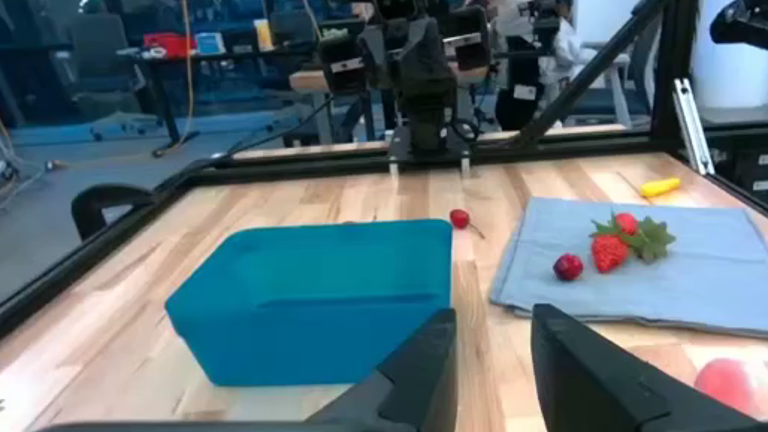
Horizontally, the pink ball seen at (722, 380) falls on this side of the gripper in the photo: right
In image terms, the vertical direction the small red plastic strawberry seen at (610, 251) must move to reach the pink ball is down.
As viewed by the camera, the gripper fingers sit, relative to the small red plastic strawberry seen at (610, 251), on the left.
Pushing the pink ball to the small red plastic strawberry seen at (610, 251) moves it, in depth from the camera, farther
